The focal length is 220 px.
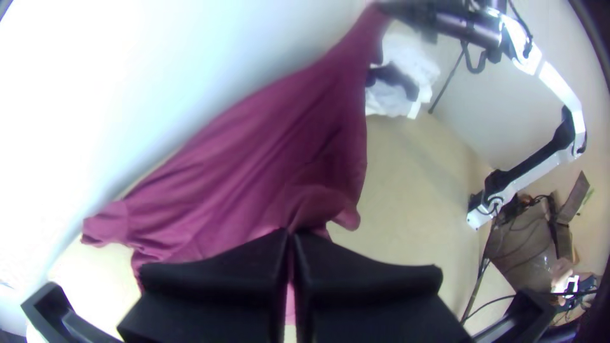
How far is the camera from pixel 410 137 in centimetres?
54.9

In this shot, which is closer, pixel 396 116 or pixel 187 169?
pixel 187 169

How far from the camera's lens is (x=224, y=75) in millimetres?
567

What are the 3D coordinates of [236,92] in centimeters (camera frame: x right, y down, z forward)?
(-16.9, -26.3, 64.4)

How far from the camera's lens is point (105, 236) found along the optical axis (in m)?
0.334

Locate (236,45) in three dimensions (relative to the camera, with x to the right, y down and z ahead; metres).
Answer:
(-0.147, -0.363, 0.521)

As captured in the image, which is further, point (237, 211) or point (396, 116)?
point (396, 116)

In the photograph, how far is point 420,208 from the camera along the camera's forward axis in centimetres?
42.9

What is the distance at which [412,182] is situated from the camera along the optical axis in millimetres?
466

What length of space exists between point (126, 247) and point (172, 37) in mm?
462

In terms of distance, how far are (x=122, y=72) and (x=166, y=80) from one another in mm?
120

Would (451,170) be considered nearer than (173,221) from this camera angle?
No

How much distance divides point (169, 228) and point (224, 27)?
1.608ft

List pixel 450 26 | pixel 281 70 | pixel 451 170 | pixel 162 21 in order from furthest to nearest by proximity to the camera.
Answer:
pixel 281 70, pixel 451 170, pixel 162 21, pixel 450 26

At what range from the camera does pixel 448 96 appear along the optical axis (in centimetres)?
103.8

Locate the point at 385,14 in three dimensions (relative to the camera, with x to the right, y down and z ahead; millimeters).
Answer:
(148, -248, 247)

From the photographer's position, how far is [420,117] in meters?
0.608

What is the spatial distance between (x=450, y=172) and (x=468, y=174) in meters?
0.089

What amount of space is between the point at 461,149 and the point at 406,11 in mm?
527

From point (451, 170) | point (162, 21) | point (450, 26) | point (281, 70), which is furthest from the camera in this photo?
point (281, 70)

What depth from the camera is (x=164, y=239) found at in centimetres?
34.6

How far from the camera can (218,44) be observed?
47.7 centimetres

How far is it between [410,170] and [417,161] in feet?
0.149
